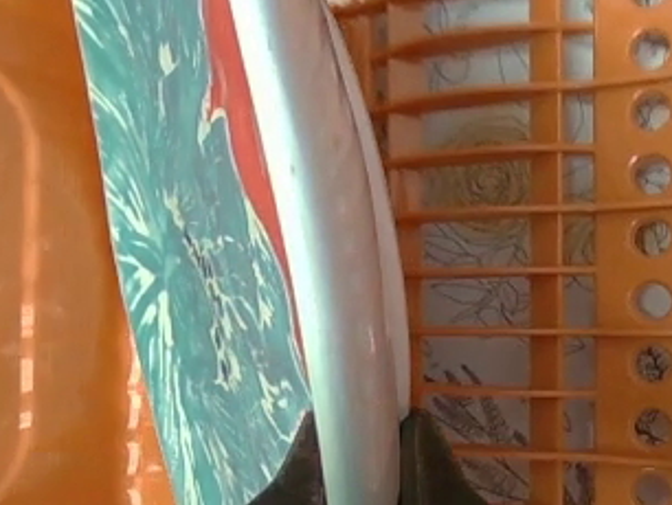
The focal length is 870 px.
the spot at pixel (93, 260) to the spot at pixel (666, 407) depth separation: 79 mm
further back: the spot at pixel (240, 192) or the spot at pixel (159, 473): the spot at pixel (159, 473)
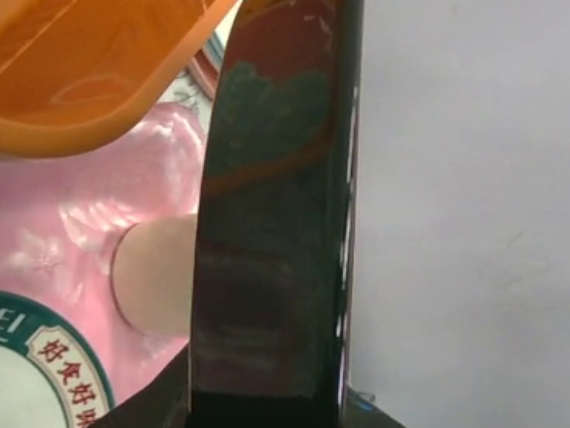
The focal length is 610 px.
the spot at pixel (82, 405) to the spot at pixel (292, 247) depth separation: 284 mm
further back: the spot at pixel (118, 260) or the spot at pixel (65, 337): the spot at pixel (118, 260)
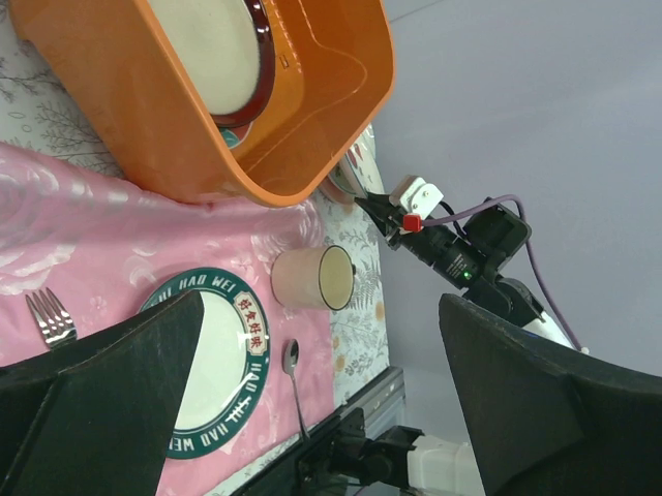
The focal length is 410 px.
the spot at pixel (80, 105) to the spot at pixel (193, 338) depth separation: 194 mm
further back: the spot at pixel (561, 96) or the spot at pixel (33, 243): the spot at pixel (561, 96)
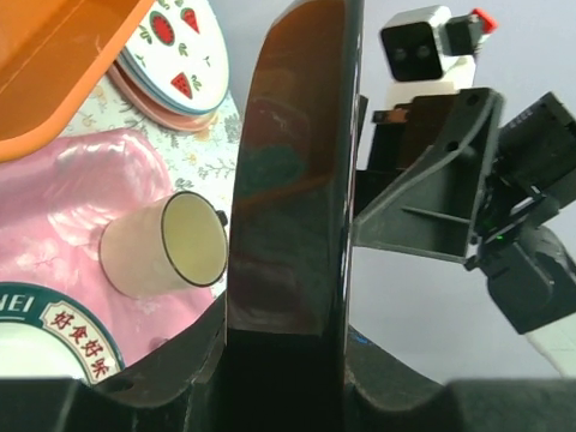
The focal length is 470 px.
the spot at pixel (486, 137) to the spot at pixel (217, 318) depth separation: 156 mm
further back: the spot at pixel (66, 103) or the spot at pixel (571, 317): the spot at pixel (571, 317)
